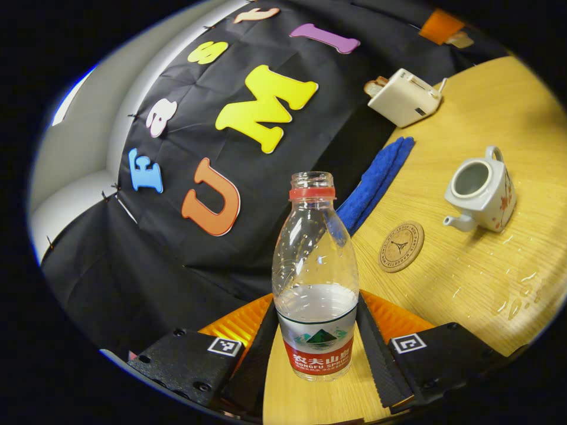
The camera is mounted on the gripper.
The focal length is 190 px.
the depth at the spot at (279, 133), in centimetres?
59.3
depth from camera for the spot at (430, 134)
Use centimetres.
29.0
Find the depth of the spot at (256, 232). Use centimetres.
70.4
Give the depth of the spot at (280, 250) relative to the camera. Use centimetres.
10.6
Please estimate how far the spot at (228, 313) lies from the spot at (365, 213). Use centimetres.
71.0
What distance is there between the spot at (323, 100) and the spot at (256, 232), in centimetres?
59.2
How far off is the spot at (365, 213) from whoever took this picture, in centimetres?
41.1
